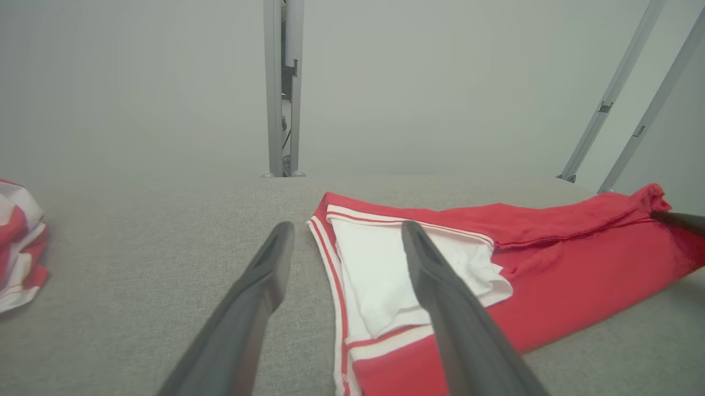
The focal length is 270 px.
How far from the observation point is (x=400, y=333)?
0.18 m

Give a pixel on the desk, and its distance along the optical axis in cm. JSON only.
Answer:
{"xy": [138, 263], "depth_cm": 21.0}

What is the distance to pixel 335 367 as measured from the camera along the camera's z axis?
16.3 cm

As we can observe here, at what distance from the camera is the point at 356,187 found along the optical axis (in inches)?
15.12

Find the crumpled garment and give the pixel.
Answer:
(16, 247)

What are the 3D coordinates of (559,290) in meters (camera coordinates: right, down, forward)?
(0.182, 0.071, 0.234)

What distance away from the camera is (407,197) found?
1.218 ft

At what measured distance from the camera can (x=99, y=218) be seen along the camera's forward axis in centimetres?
25.4

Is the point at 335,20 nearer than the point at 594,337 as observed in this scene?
No

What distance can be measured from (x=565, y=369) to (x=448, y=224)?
155mm

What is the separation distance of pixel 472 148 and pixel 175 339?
833 mm

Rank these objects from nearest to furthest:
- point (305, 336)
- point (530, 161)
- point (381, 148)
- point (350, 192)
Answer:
1. point (305, 336)
2. point (350, 192)
3. point (381, 148)
4. point (530, 161)

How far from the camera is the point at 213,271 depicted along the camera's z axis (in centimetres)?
21.1

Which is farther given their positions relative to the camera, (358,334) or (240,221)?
(240,221)

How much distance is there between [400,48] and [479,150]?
39.3cm

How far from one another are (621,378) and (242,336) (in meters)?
0.27

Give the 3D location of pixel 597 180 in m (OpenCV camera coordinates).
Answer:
(0.850, -0.106, 0.909)

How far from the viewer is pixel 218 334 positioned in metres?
0.06

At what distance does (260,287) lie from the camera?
0.245 ft
